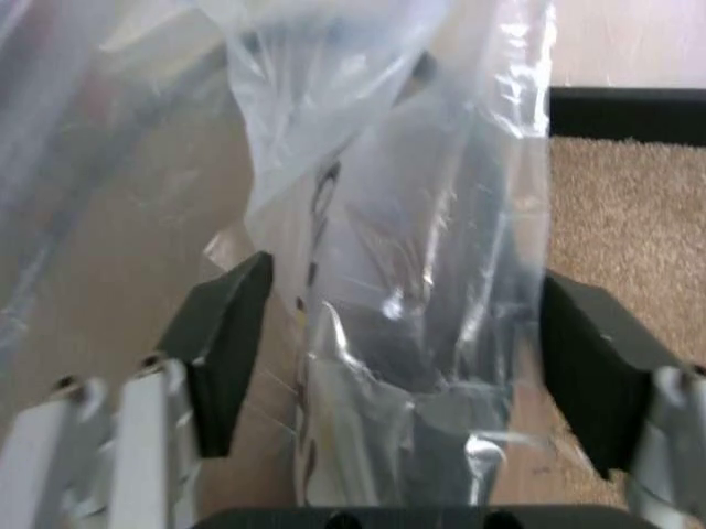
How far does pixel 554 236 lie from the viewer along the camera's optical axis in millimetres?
377

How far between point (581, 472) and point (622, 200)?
211mm

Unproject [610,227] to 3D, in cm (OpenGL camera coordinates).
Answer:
(26.5, 3.0, -36.0)

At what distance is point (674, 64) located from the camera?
321 millimetres

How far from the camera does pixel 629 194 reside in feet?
1.192

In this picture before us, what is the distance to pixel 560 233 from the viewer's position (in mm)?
376

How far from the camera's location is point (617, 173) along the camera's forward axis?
0.374 m

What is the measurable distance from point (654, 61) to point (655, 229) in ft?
0.385

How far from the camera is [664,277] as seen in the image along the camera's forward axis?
1.077ft

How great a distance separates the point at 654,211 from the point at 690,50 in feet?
0.354

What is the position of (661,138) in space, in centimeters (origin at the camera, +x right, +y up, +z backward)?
(31.9, 9.9, -36.3)

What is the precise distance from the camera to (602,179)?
0.378 m

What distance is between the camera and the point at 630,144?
14.88 inches

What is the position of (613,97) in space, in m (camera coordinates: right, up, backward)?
(0.268, 0.129, -0.359)

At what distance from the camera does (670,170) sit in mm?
356
